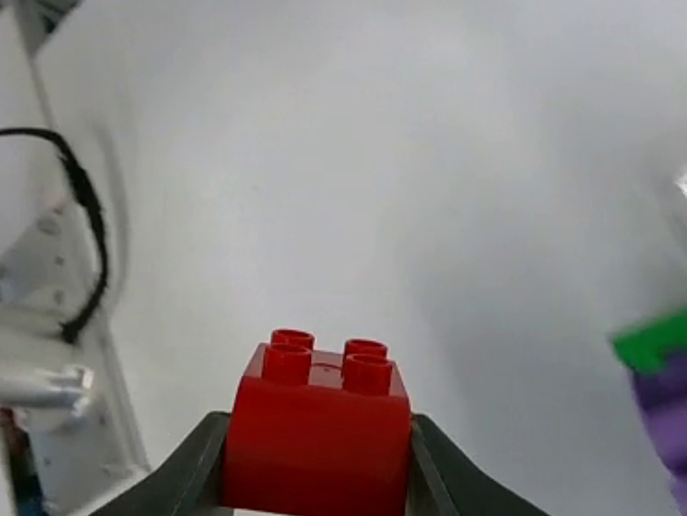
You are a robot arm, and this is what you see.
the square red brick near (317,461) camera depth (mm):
124
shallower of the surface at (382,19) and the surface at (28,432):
surface at (382,19)
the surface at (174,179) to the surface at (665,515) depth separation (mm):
187
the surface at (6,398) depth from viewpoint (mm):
426
